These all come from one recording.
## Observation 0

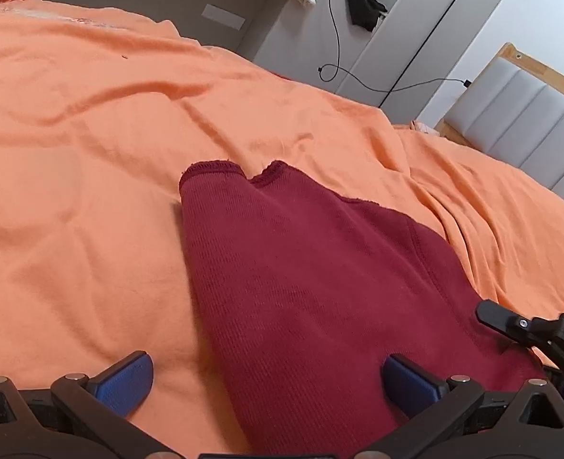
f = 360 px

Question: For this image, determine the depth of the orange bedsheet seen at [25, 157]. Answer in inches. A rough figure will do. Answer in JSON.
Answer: {"estimate_in": 7}

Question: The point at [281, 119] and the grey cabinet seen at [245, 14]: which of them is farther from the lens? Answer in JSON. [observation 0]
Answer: {"estimate": "grey cabinet seen at [245, 14]"}

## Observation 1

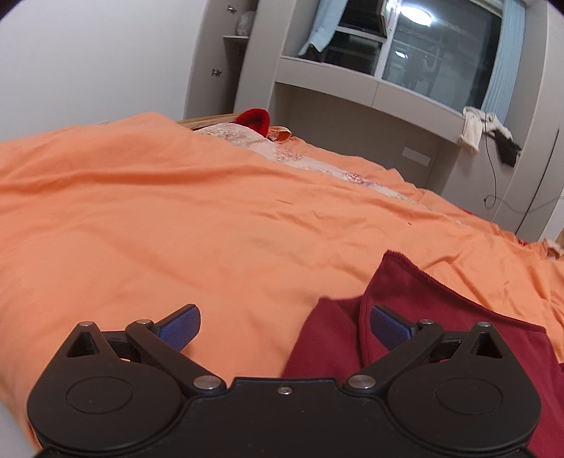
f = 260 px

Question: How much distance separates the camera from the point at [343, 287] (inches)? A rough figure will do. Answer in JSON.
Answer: {"estimate_in": 12}

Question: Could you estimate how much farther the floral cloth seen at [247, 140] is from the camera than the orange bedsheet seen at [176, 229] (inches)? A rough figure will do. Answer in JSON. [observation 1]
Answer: {"estimate_in": 21}

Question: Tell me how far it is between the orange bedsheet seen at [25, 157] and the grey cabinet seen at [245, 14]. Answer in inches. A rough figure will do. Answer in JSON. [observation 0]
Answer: {"estimate_in": 83}

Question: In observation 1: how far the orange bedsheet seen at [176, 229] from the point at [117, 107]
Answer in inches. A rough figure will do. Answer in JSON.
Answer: {"estimate_in": 55}

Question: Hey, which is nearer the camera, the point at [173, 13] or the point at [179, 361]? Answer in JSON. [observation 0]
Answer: {"estimate": "point at [179, 361]"}

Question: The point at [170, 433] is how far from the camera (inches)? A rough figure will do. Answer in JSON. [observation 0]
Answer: {"estimate_in": 4}

